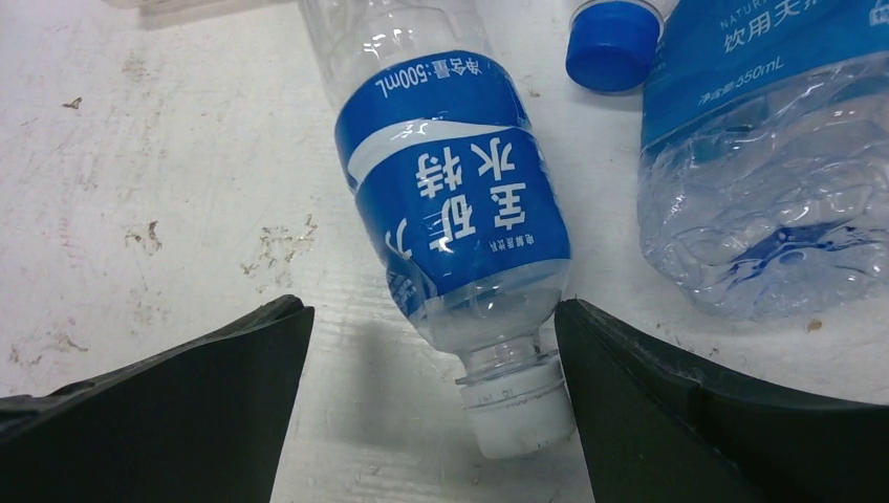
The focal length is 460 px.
how much left or right till im lined up with the blue-labelled bottle located at (439, 151)
Report lengths in centimetres. Digits only. Use signs: + is left. -0.3
What's the depth to the blue-labelled bottle located at (439, 151) (centimetres)? Digits only. 12.1
